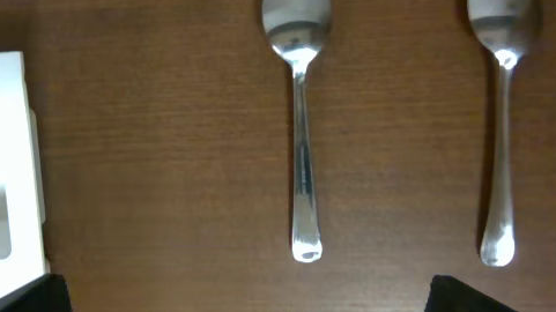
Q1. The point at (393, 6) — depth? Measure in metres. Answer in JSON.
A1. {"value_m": 0.239}

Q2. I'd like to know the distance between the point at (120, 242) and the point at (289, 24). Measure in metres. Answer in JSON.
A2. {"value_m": 0.181}

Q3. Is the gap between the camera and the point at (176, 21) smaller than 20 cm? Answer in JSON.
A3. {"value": false}

